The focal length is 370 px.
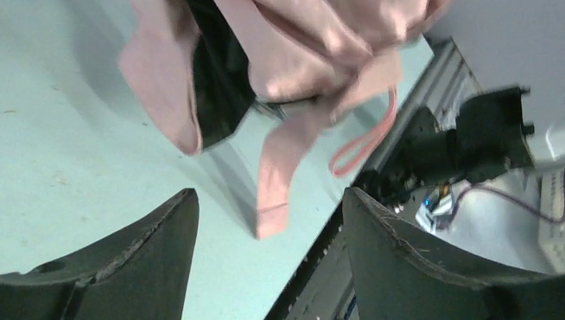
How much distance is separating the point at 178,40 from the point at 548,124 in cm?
35.8

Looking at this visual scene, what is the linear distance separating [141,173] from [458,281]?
261 mm

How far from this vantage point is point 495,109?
1.289ft

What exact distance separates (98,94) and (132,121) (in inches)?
1.24

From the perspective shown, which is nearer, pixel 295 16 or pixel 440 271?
pixel 440 271

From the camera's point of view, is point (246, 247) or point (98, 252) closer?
point (98, 252)

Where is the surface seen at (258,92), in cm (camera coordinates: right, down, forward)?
(-1.1, -3.2, 17.7)

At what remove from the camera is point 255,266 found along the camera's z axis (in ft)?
1.062

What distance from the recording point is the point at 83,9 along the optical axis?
28.3 cm

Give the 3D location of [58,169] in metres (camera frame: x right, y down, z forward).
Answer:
(-0.152, 0.007, 0.247)

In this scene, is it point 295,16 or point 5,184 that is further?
point 5,184

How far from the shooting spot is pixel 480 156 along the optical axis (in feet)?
1.295

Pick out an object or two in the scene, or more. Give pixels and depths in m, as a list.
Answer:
- desk [9,115]: 0.237 m
- umbrella [295,28]: 0.162 m

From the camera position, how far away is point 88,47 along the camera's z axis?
0.278 m

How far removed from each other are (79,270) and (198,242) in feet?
0.767

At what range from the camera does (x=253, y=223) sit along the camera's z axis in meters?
0.332

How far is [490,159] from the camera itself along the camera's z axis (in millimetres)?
390

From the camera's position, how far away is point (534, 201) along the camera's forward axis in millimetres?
727
